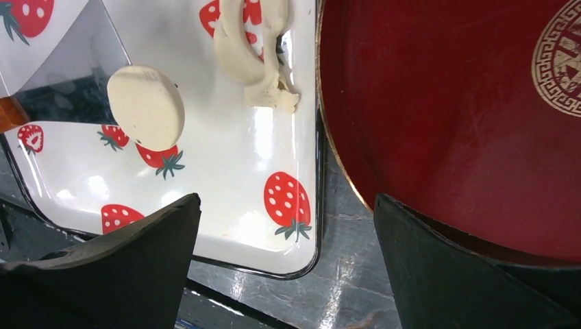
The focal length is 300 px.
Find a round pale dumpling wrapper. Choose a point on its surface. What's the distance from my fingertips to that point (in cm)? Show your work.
Where the fingertips would meet: at (286, 199), depth ≈ 14.9 cm
Round pale dumpling wrapper: at (146, 102), depth ≈ 18.0 cm
Forward = object depth - fingertip depth = 18.0 - 14.9 = 3.1 cm
Right of the fingertips ≈ -8.6 cm
Down from the fingertips ≈ -5.6 cm
Total distance = √(forward² + right² + down²) = √(3.1² + (-8.6)² + (-5.6)²) = 10.7 cm
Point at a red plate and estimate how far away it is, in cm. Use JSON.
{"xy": [451, 75], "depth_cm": 17.7}
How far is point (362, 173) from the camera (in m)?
0.210
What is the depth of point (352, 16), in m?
0.177
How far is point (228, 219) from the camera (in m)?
0.276
